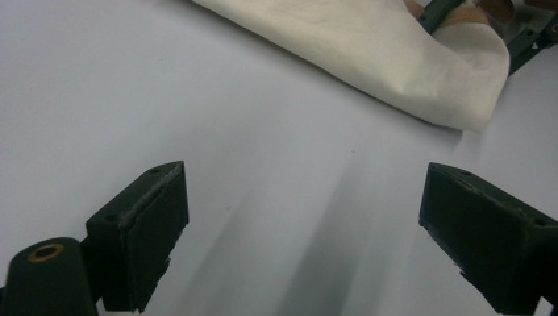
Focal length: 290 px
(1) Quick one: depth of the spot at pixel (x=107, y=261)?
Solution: 6.2 cm
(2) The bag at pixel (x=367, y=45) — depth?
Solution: 16.6 cm
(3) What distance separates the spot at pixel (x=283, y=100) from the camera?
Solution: 17.1 cm
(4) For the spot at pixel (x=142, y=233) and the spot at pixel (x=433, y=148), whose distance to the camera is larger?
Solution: the spot at pixel (x=433, y=148)
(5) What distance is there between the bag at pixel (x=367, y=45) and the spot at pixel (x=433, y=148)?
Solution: 7.1 cm
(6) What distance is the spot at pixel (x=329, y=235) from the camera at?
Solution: 13.3 cm
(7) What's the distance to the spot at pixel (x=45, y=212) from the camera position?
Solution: 12.3 cm
